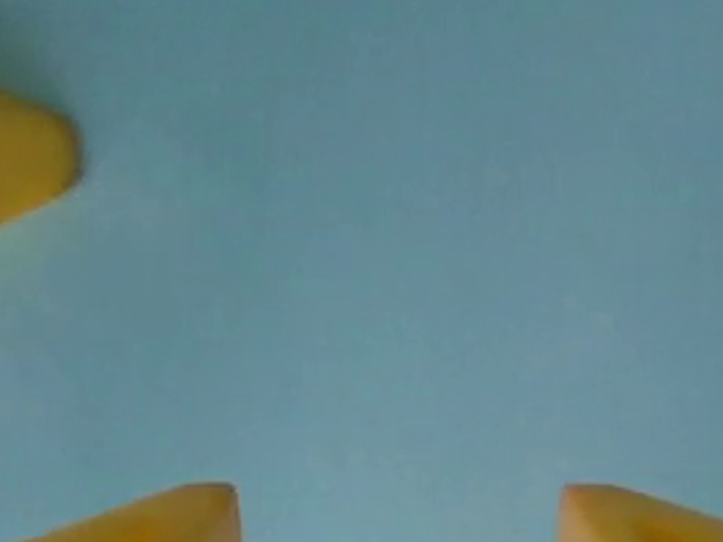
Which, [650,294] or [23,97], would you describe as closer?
[650,294]

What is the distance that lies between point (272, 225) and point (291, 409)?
0.040 meters

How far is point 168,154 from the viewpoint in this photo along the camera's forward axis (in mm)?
219

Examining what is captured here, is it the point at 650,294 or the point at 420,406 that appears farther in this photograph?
the point at 420,406

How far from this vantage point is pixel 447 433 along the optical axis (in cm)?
21.9

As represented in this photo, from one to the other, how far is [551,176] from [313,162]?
0.047 meters

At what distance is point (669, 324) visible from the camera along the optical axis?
189 millimetres

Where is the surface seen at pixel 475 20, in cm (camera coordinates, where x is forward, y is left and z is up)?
(19.6, -2.1, 4.7)

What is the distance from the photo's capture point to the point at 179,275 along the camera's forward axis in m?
0.228

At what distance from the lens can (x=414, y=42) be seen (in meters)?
0.199

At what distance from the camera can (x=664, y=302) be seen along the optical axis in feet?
0.620

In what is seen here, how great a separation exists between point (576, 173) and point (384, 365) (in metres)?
0.056

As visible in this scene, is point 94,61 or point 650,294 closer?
point 650,294

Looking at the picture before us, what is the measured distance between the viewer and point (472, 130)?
201 millimetres

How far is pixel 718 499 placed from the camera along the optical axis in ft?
0.611

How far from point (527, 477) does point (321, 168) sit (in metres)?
0.072

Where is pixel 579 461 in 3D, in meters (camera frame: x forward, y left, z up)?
(0.205, -0.041, -0.035)

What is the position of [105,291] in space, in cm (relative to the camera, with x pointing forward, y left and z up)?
(23.5, 5.5, -0.4)

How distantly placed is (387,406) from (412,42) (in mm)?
74

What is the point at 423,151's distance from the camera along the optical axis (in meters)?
0.205

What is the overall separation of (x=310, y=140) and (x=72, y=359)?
78 mm
